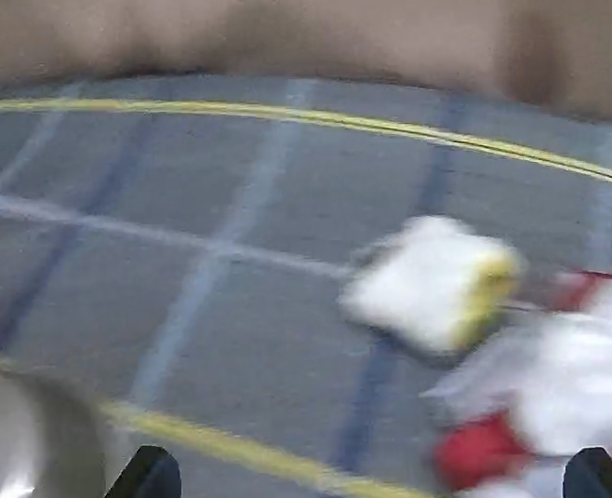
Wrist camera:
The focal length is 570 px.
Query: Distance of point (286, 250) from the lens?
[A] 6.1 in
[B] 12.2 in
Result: B
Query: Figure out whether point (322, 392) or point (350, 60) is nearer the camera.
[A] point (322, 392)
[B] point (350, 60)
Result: A
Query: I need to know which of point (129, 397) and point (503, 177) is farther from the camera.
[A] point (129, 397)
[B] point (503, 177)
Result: B
